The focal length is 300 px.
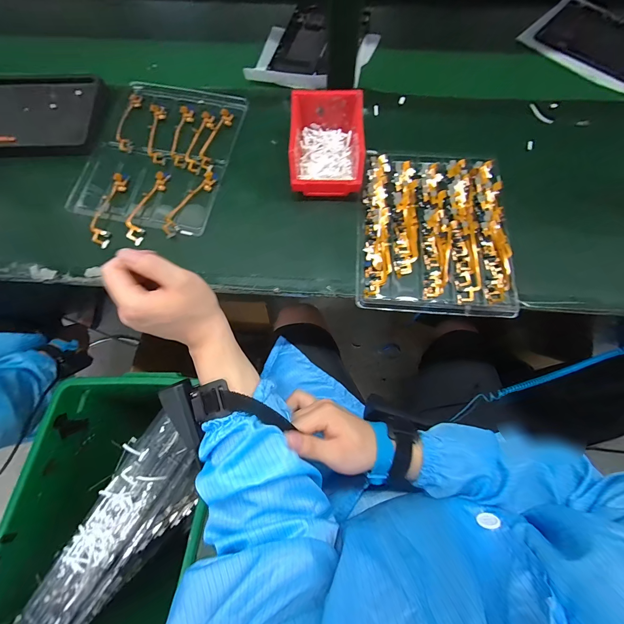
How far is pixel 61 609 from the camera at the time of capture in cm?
47.5

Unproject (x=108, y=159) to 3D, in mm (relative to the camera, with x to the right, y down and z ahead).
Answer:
(-342, -256, 507)

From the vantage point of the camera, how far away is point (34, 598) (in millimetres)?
479

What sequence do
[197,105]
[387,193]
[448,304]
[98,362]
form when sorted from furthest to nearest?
[98,362] → [197,105] → [387,193] → [448,304]

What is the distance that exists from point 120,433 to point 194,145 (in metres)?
0.65

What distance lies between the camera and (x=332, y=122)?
0.50 meters

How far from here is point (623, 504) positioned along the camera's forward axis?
271 mm

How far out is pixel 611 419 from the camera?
0.60m

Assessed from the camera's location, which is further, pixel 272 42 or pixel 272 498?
pixel 272 42

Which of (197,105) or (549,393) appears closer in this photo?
(197,105)

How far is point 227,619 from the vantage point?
20.3 cm

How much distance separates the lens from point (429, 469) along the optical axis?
32.3 cm

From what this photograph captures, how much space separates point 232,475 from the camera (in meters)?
0.26

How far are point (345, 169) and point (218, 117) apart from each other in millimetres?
251

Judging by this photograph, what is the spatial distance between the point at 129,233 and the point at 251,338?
1.924ft

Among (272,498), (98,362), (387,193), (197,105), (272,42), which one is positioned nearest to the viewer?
(272,498)

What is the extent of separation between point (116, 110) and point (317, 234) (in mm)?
449

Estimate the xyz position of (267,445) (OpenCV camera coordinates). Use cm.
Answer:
(-4.1, 12.4, 28.1)

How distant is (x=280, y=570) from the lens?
22.8 centimetres

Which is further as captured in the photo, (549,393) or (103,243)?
(549,393)

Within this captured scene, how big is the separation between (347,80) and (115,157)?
0.41 metres

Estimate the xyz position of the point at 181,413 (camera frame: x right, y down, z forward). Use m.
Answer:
(-0.136, 0.105, 0.313)

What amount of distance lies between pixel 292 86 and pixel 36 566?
37.72 inches
